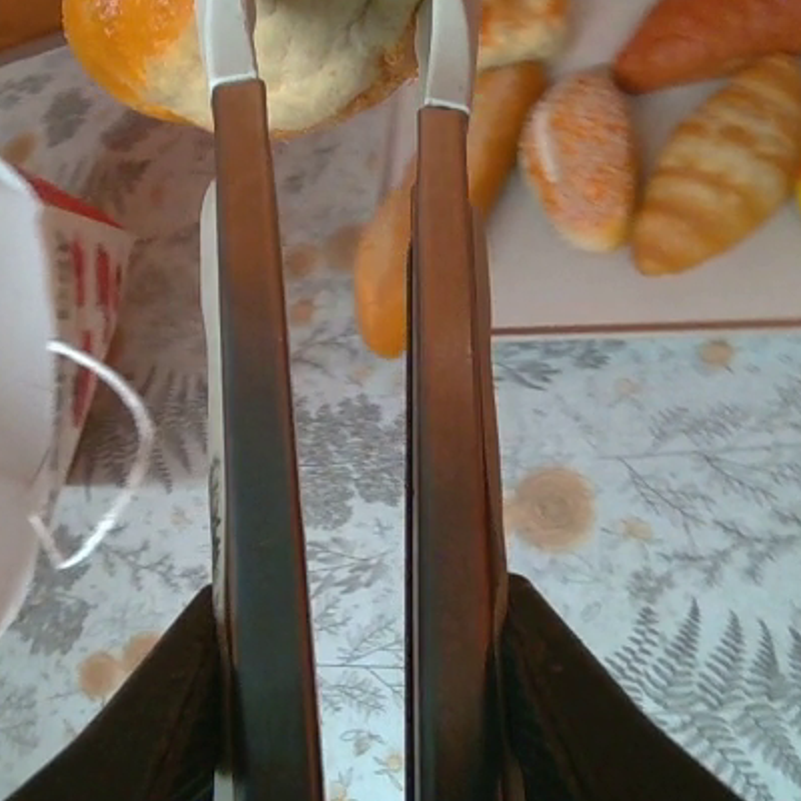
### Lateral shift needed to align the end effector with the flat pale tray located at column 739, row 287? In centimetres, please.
right by 21.0 cm

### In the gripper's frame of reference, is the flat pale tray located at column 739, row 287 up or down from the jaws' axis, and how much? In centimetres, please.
down by 8.2 cm

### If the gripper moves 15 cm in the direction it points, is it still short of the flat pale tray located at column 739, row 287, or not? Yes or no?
yes

